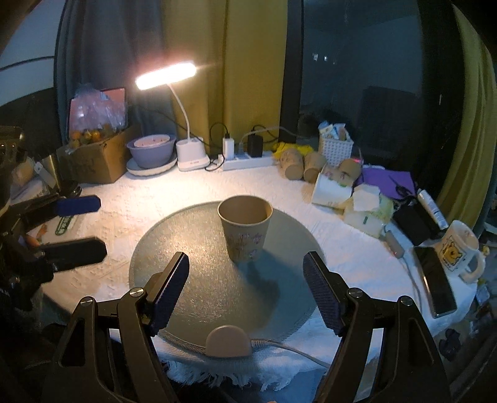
### What is the 3D position of the brown paper cup relative to the camera, given as x, y, z in centimeters with axes x right, y down, z forward?
(0.0, 3.2, 22.9)

### Can you work out the 3D position of the beige puck-shaped controller relative to the camera? Please use x right, y down, z forward and give the numbers in centimeters.
(-1.8, 15.2, 16.9)

